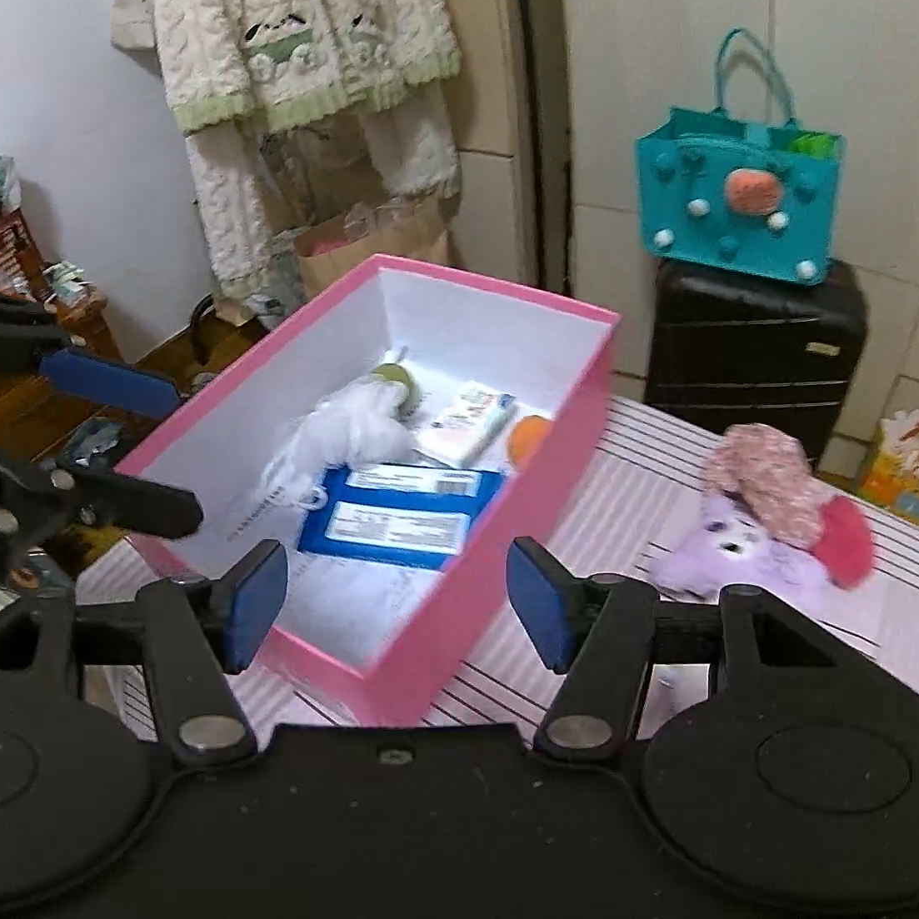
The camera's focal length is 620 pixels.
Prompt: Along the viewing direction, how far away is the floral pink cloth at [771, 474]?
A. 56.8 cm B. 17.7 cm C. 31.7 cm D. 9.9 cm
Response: C.

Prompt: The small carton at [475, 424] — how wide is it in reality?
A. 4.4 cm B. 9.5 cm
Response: A.

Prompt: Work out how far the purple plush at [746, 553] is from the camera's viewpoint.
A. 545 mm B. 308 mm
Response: B.

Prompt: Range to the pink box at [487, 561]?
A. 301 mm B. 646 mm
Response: A.

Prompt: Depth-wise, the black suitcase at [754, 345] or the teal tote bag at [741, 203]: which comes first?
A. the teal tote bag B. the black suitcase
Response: A.

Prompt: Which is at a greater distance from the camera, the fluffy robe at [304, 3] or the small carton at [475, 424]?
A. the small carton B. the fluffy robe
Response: B.

